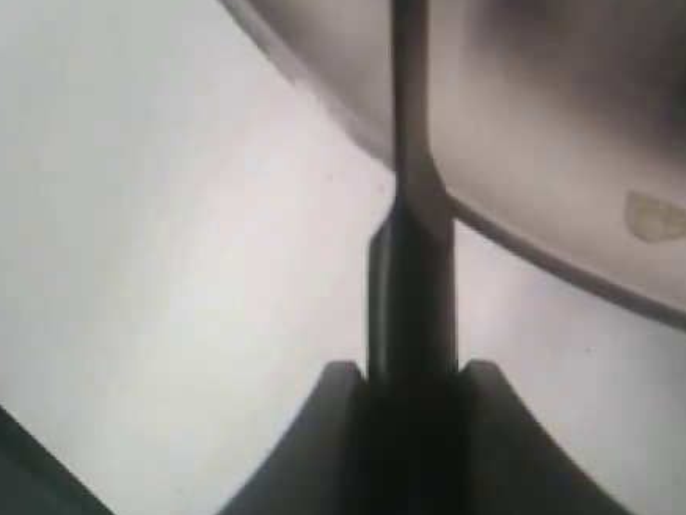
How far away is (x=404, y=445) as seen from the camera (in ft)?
0.337

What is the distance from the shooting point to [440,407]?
0.104 m

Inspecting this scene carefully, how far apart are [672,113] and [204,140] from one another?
0.087m

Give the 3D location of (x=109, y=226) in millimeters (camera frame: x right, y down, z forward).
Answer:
(-51, -7, 173)

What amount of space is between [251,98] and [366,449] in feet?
0.226

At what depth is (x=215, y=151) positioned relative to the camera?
0.497ft

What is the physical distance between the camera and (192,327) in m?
0.172

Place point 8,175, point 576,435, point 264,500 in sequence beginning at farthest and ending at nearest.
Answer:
point 8,175
point 576,435
point 264,500

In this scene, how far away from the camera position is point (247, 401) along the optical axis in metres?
0.173

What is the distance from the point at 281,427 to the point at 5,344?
3.23 inches

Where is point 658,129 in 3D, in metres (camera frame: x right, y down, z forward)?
(0.042, -0.017, 0.102)

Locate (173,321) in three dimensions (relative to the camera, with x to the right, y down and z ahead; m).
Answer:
(-0.037, 0.014, 0.174)

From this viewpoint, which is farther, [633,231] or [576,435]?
[576,435]

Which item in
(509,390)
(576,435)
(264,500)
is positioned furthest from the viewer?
(576,435)

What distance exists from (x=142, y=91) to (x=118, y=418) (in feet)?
0.277

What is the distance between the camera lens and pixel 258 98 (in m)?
0.143

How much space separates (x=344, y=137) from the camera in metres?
0.136

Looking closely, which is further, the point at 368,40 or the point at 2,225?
the point at 2,225

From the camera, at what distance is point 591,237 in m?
0.111

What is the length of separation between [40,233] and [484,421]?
127mm

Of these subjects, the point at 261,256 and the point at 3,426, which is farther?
the point at 3,426

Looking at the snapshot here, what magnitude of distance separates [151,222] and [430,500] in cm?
9.2

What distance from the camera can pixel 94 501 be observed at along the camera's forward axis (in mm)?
215
